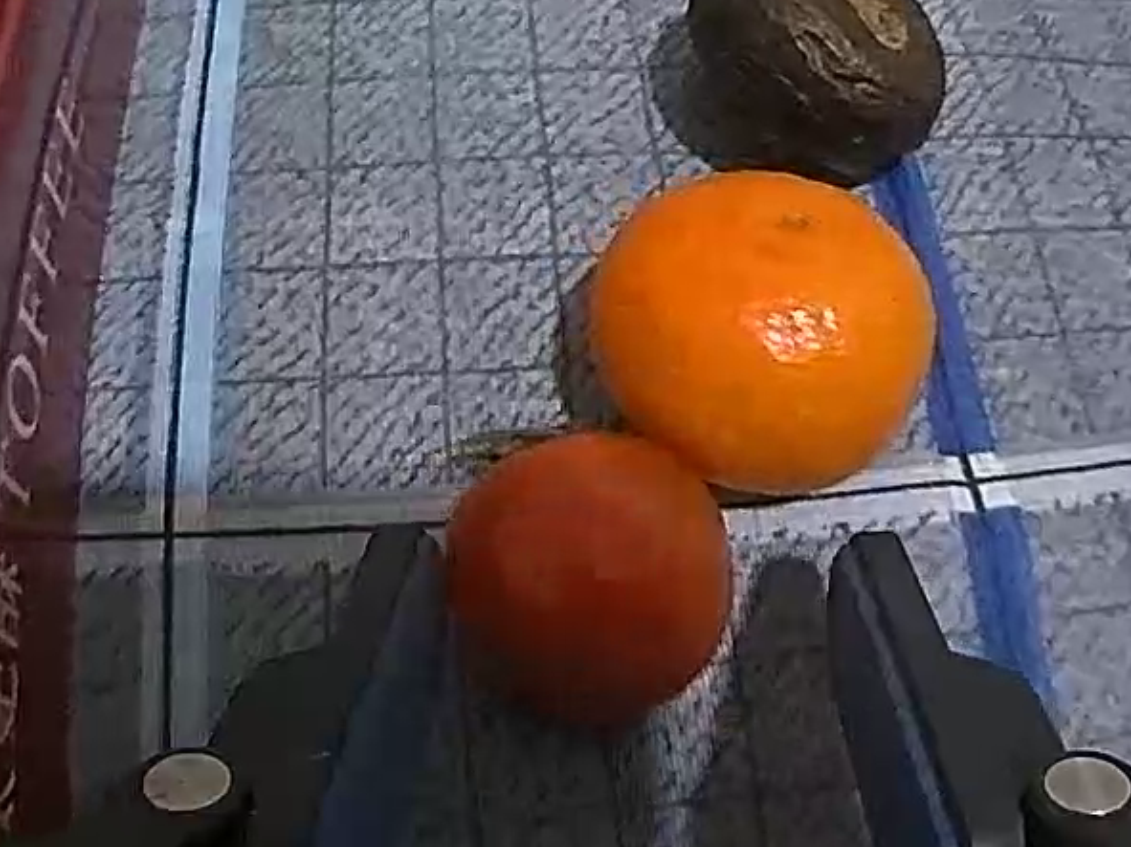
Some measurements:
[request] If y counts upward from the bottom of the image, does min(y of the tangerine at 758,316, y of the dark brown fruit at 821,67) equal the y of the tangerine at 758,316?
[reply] yes
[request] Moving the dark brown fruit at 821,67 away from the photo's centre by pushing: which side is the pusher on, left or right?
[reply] left
